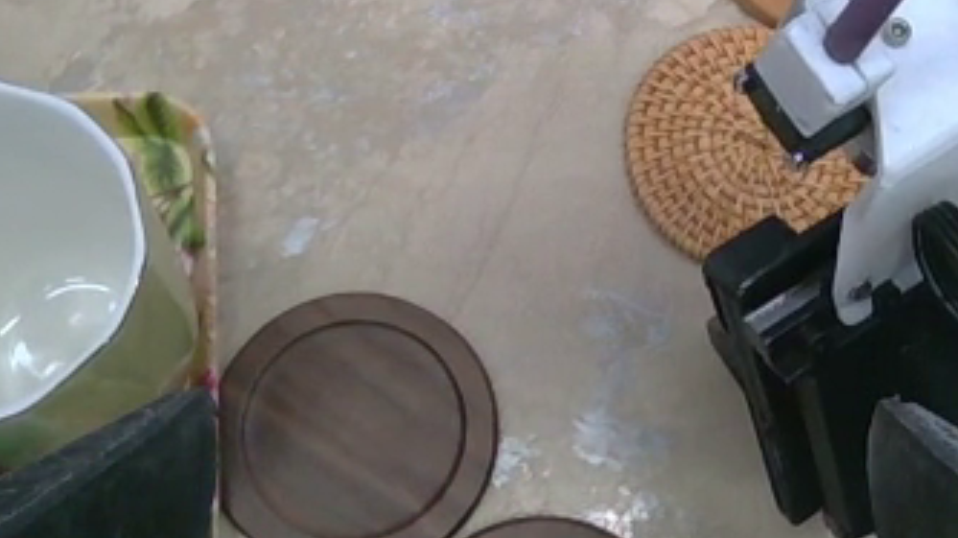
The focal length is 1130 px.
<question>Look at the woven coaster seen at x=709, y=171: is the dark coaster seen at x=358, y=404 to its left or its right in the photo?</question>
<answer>left</answer>
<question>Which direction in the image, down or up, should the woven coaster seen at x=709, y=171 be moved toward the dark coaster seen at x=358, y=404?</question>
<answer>down</answer>
